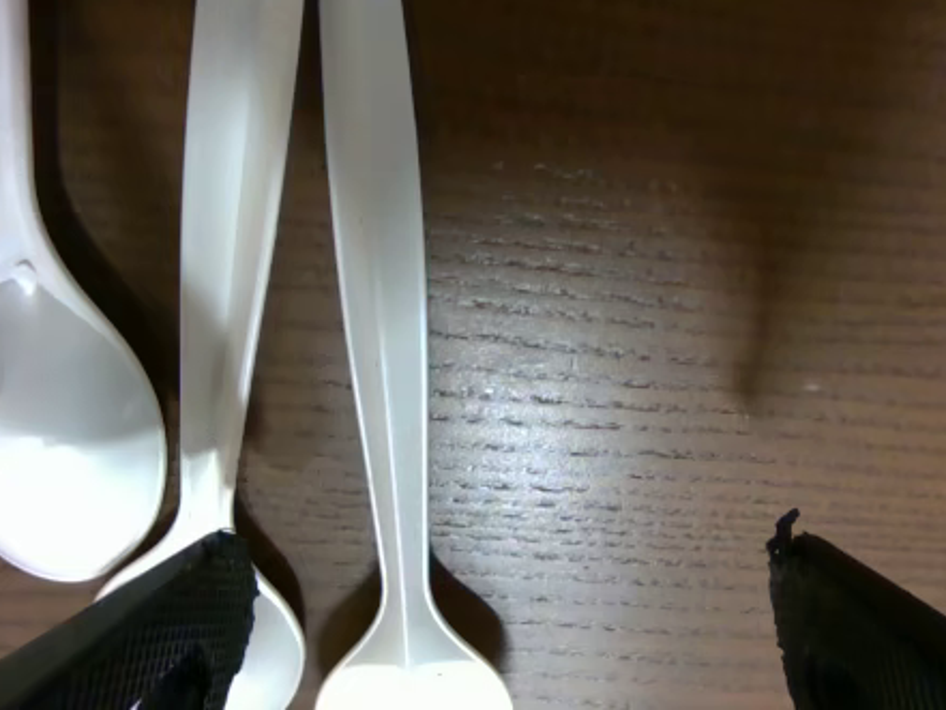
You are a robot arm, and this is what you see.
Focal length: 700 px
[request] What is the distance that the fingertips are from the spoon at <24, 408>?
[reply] 0.069 m
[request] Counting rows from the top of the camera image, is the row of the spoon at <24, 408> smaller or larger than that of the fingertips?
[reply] smaller
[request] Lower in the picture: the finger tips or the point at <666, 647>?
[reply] the point at <666, 647>
